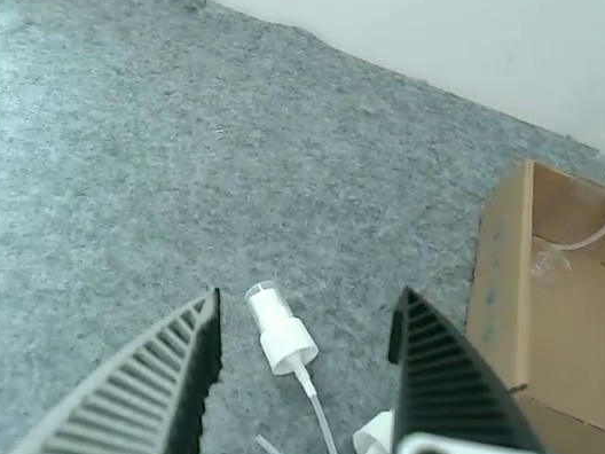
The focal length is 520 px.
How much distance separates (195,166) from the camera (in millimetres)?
373

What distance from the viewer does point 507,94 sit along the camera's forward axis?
0.504 meters

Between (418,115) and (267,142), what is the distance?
0.154 m

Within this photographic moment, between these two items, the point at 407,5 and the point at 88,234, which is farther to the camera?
the point at 407,5

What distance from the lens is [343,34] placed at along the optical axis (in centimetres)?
50.7

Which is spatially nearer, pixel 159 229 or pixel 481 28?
pixel 159 229

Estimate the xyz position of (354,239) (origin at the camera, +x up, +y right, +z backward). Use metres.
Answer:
(-0.009, 0.038, -0.379)

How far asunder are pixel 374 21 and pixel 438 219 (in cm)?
20.5

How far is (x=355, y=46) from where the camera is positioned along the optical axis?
0.512m

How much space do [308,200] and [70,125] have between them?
0.179m

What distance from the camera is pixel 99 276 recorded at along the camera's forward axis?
305 millimetres

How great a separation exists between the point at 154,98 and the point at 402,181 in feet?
0.684

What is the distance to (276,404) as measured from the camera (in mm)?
296

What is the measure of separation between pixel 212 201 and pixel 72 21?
20.9 centimetres

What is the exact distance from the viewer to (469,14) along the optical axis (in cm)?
46.5

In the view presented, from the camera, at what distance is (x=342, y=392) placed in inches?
12.40

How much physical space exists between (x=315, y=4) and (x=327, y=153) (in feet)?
0.554

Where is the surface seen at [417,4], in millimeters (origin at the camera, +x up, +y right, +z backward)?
(199, 102, -471)

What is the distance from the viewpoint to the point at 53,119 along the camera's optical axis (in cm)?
35.9

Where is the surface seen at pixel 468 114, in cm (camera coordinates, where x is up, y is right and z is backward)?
(10.5, 15.3, -49.4)
